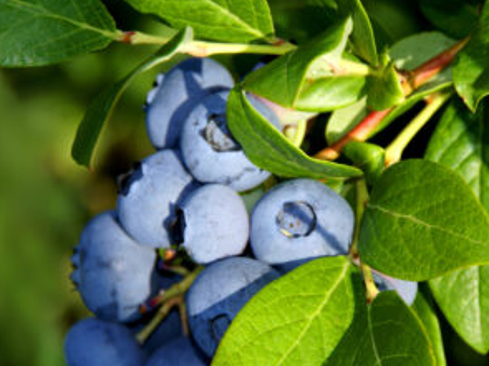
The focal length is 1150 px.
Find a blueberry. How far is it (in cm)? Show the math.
Location: (111, 270)
Endpoints: (98, 214), (125, 322)
Apparent span = √((125 - 98)² + (322 - 214)²) = 111 px
Physical span ≈ 1.7 cm
Depth = focal length · physical span / apparent span = 1150 · 1.7 / 111 = 17.6 cm
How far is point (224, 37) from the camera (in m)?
0.17
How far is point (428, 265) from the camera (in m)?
0.15
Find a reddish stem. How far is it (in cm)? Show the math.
Location: (383, 113)
Endpoints: (320, 159), (466, 38)
Apparent span = √((466 - 320)² + (159 - 38)²) = 190 px
Physical span ≈ 2.8 cm
Depth = focal length · physical span / apparent span = 1150 · 2.8 / 190 = 16.9 cm
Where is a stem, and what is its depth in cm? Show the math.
Location: (206, 45)
Endpoints: (116, 38), (294, 48)
Apparent span = √((294 - 116)² + (48 - 38)²) = 178 px
Physical span ≈ 2.5 cm
Depth = focal length · physical span / apparent span = 1150 · 2.5 / 178 = 16.2 cm
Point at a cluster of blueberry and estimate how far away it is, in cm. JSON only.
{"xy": [204, 234], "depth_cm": 15.7}
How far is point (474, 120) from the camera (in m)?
0.18
